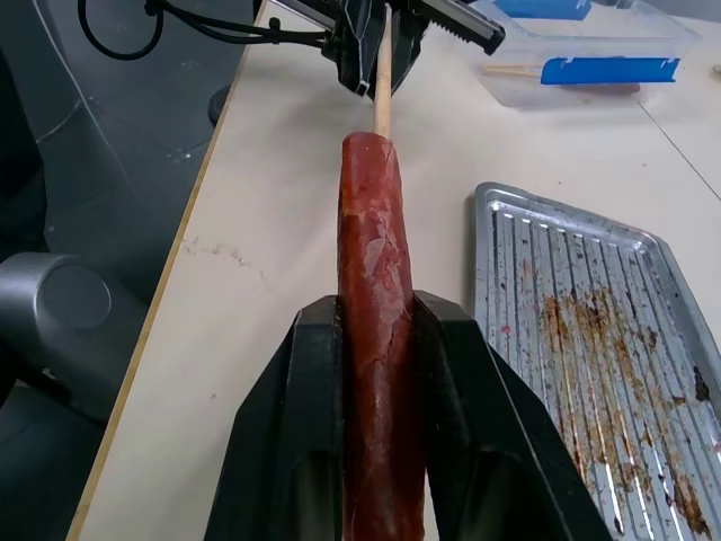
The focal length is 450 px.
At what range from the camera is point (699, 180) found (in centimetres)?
36.5

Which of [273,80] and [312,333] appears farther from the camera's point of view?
[273,80]

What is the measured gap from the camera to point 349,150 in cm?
11.0

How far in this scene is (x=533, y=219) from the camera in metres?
0.296

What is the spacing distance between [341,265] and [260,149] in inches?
9.48

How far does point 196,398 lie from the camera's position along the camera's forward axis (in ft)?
0.626

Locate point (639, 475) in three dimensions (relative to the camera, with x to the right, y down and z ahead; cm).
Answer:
(12.8, 9.3, 19.7)

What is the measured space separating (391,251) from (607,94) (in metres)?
0.470

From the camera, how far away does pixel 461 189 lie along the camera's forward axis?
31.1cm

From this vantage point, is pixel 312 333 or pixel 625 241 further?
pixel 625 241

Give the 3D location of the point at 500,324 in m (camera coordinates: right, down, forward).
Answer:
(0.078, 0.029, 0.238)

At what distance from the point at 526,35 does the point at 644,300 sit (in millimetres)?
237

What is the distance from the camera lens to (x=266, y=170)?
0.296 m

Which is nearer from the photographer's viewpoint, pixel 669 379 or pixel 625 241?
pixel 669 379

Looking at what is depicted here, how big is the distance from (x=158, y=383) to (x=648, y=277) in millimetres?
288

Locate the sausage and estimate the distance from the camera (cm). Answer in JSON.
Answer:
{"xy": [372, 281], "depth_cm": 8.8}

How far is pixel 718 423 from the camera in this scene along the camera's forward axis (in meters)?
0.217

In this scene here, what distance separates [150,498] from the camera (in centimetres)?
16.2
